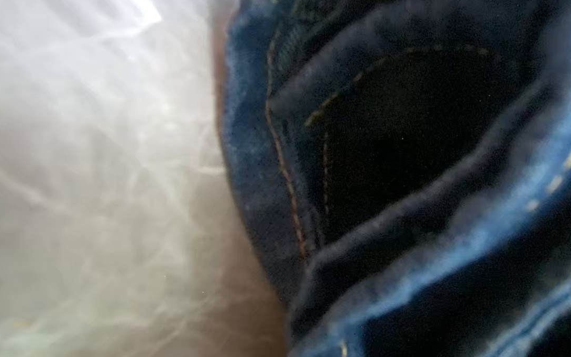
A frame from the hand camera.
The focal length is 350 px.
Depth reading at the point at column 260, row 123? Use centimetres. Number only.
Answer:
8.2
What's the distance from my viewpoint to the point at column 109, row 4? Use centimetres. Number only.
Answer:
6.7
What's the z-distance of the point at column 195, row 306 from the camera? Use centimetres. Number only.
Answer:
7.4
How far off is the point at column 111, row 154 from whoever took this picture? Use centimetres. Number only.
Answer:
6.6
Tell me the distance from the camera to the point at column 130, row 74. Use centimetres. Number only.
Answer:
6.9
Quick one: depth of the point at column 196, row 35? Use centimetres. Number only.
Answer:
7.7
